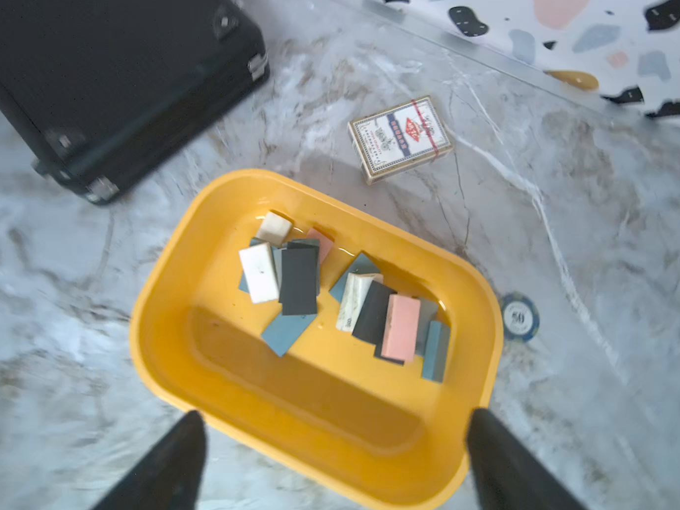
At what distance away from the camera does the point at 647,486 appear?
28.3cm

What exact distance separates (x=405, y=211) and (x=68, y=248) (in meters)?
0.309

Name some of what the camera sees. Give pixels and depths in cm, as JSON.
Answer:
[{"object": "erasers", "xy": [299, 280], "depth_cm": 25.4}, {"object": "poker chip", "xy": [520, 317], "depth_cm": 30.2}]

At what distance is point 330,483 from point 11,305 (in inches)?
11.83

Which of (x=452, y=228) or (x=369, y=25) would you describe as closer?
(x=452, y=228)

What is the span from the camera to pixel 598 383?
29.6 cm

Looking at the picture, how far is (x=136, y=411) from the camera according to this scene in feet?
0.904

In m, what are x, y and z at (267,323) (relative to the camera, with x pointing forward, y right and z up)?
(0.289, -0.062, -0.054)

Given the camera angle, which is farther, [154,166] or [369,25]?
[369,25]

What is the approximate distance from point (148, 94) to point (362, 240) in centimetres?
20.6

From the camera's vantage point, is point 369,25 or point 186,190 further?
point 369,25

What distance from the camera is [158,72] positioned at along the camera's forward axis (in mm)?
267

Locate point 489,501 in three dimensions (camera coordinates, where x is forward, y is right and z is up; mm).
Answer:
(87, 38, -58)

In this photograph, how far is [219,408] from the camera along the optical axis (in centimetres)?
23.1

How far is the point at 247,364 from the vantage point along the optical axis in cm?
28.2

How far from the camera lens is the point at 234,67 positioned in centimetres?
28.7

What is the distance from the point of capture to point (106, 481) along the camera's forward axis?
266 mm

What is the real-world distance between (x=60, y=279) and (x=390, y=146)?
31.5 centimetres
